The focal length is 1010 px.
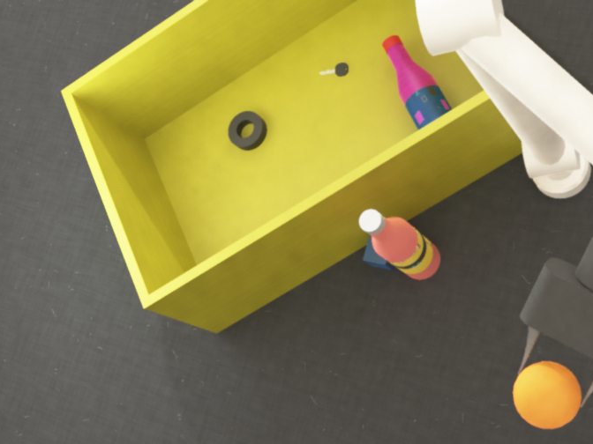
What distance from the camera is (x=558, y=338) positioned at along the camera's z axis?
3.237 feet

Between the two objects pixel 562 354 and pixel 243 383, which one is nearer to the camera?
pixel 562 354

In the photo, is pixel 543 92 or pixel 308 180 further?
pixel 308 180

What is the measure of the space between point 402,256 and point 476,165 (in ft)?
0.636

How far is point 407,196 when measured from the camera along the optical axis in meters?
1.464

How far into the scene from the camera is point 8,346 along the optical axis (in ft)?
5.854

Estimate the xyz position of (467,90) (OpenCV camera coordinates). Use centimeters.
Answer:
(26.5, -20.4, 155.7)

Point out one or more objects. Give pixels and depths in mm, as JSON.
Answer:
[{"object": "key", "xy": [338, 70], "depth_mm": 1655}, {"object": "bottle", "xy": [401, 244], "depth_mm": 1370}]

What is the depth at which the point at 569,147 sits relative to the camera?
1344 mm

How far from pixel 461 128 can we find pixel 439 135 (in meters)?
0.034

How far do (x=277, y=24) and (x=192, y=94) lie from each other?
0.195m

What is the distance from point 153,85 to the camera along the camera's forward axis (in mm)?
1659

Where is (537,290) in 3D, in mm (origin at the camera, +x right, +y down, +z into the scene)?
(238, 67, 990)

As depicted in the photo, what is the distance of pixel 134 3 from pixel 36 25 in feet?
0.720

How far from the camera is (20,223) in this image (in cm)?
184.6

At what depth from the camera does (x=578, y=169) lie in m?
1.373

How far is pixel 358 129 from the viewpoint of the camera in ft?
5.299

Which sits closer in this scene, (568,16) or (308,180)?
(568,16)
